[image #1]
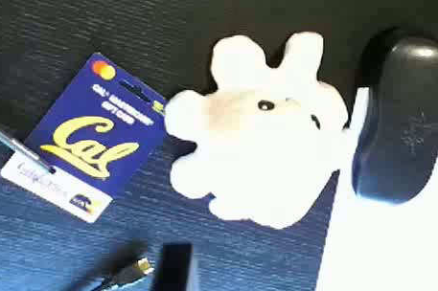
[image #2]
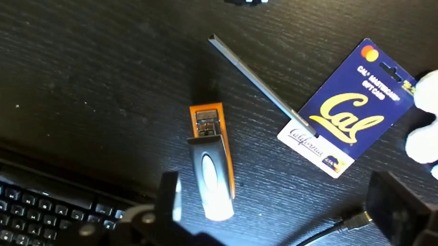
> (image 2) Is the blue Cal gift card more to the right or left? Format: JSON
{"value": "right"}
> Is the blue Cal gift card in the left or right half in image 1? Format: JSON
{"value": "left"}
